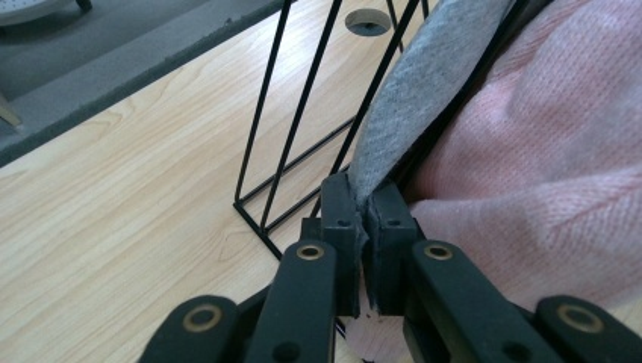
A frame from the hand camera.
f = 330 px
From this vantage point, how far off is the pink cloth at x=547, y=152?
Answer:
Roughly 8.8 centimetres from the viewpoint.
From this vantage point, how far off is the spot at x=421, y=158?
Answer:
Roughly 11.0 centimetres from the viewpoint.
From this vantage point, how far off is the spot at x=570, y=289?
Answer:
Roughly 6.4 centimetres from the viewpoint.
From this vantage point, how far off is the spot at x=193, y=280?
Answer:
Roughly 21.2 centimetres from the viewpoint.
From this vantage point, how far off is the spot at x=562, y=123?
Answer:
Roughly 8.5 centimetres from the viewpoint.
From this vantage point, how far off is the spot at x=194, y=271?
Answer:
Roughly 21.5 centimetres from the viewpoint.
